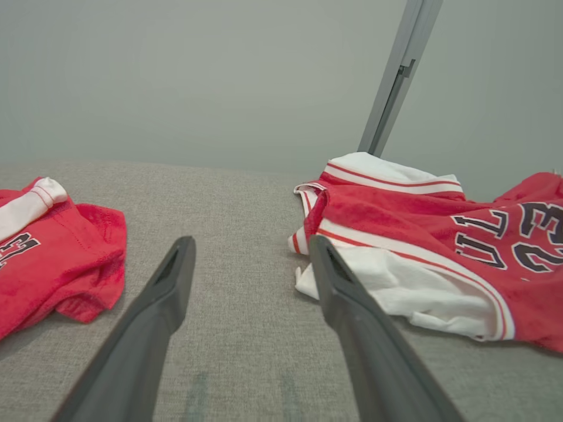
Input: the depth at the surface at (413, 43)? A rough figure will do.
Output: About 22 inches
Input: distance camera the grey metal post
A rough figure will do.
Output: About 24 inches
